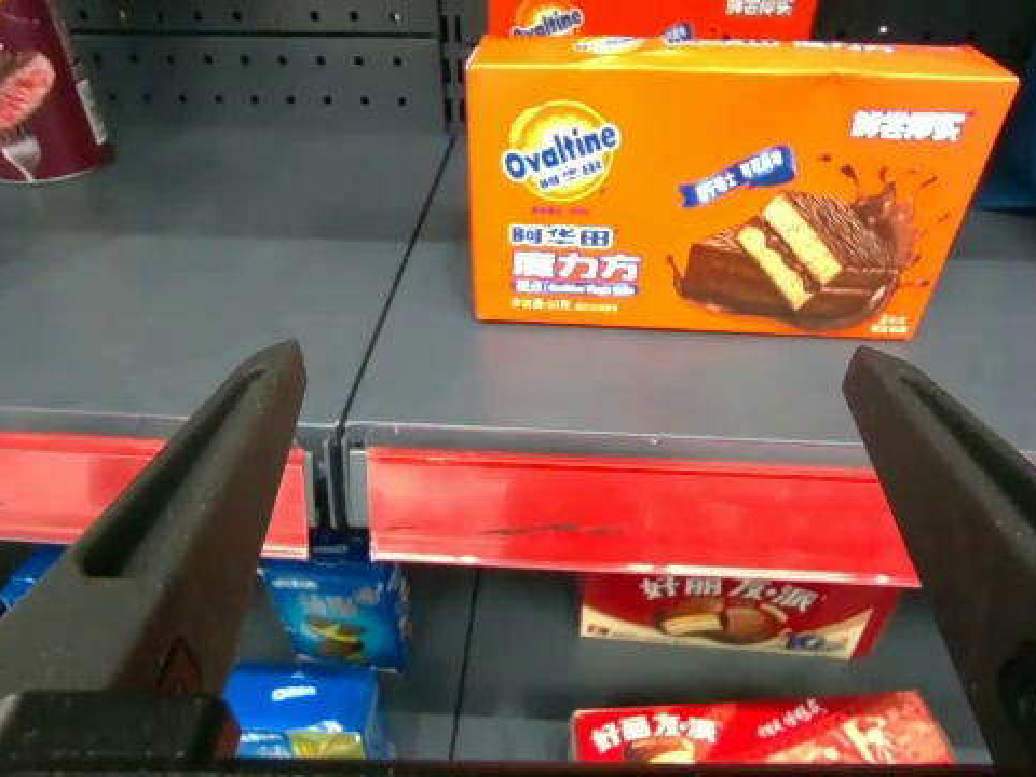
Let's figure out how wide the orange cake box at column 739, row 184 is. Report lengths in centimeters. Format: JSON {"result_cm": 10.4}
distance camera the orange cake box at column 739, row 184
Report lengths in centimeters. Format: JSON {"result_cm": 24.8}
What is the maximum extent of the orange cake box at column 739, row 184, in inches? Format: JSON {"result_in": 6.8}
